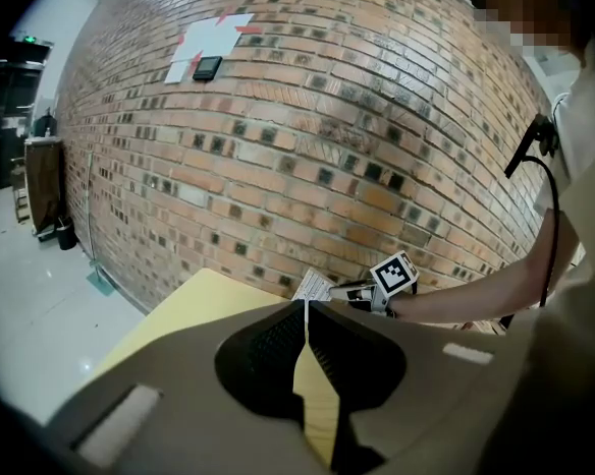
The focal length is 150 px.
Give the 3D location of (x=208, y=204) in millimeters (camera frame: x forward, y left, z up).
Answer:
(460, 293, 104)

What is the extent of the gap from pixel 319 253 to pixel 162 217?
24.45 inches

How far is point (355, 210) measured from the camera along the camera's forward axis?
41.5cm

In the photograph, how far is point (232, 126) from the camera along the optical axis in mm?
364

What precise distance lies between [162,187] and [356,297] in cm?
72.4

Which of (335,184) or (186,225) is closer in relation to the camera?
(335,184)

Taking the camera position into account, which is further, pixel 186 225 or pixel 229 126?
pixel 186 225

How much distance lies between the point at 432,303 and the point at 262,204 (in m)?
0.485

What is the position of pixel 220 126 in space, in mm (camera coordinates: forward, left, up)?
(367, 232, 326)

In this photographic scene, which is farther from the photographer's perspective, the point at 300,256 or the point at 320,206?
the point at 300,256

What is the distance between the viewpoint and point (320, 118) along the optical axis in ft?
1.102

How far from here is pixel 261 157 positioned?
391 millimetres

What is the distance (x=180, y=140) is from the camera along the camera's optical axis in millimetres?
389

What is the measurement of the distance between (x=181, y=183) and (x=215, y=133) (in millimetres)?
209

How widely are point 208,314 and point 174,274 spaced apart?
0.379 meters

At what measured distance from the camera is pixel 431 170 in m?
0.341

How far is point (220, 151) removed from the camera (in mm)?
394

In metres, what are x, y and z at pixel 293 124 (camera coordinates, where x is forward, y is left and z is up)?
(0.349, 0.011, 0.300)

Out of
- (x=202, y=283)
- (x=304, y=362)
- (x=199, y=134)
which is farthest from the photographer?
(x=202, y=283)

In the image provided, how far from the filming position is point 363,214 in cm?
41.6

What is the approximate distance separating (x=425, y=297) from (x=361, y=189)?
30.7 centimetres

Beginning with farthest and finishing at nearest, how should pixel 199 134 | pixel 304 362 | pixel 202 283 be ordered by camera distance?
pixel 202 283
pixel 199 134
pixel 304 362

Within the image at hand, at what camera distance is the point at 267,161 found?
1.289ft
